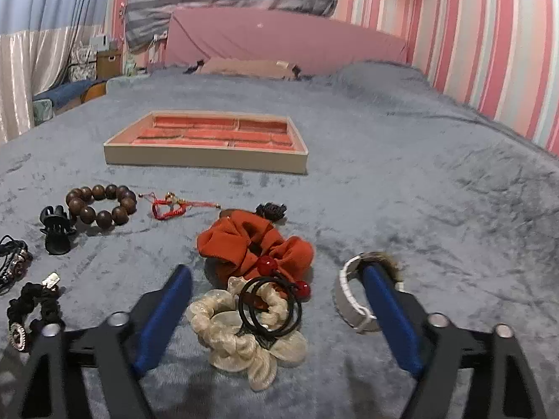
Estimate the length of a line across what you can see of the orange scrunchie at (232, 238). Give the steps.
True span ≈ 9.3 cm
Edge pixels: (197, 247), (309, 243)
Apparent span = √((309 - 197)² + (247 - 243)²) = 112 px
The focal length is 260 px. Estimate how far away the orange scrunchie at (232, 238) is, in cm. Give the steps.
Depth = focal length · true span / apparent span = 260 · 9.3 / 112 = 21.6 cm
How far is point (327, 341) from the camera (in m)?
0.17
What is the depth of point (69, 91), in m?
1.31
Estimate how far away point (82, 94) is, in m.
1.48
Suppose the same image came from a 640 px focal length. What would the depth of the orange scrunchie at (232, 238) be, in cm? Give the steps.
Depth = focal length · true span / apparent span = 640 · 9.3 / 112 = 53.1 cm
